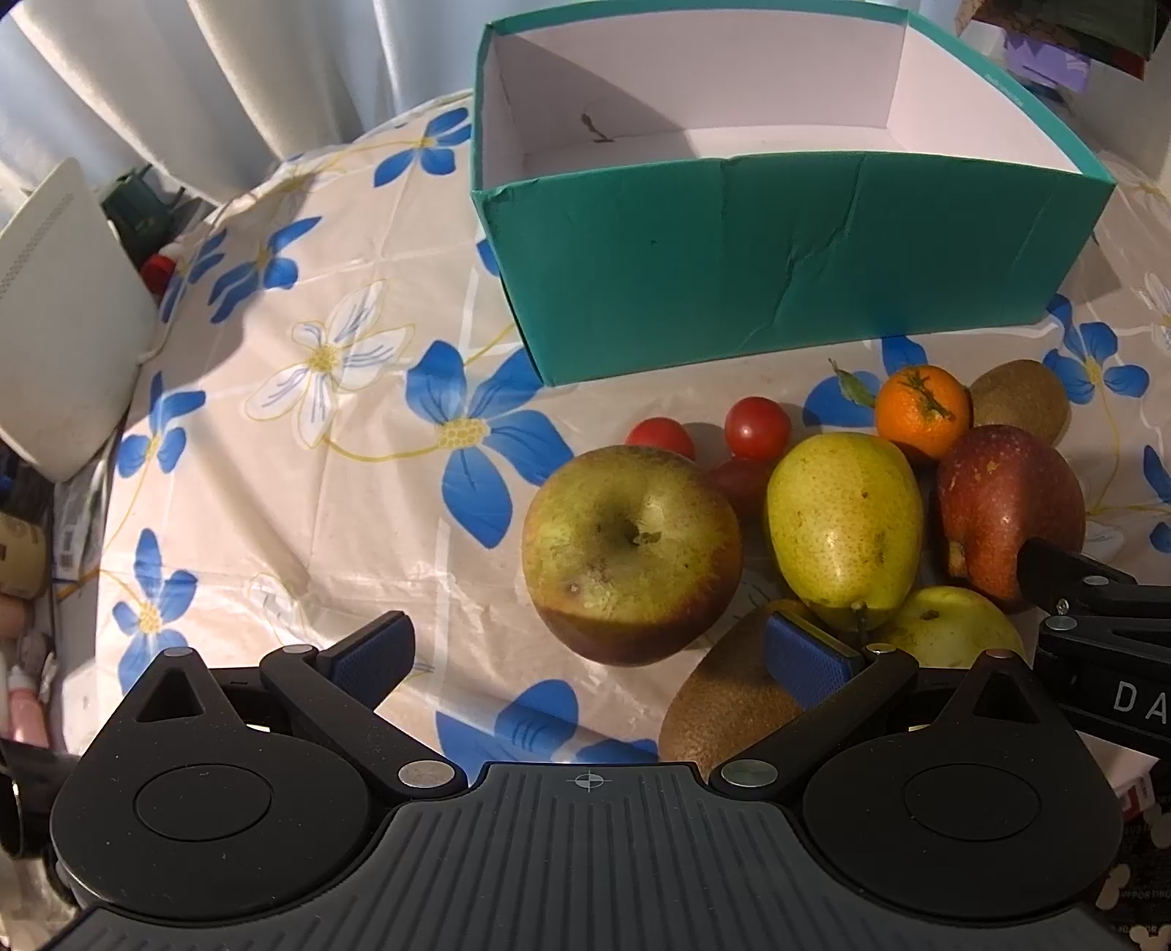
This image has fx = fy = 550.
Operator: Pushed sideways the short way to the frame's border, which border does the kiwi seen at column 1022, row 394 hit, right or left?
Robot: right
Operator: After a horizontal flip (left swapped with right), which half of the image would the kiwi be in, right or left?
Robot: left
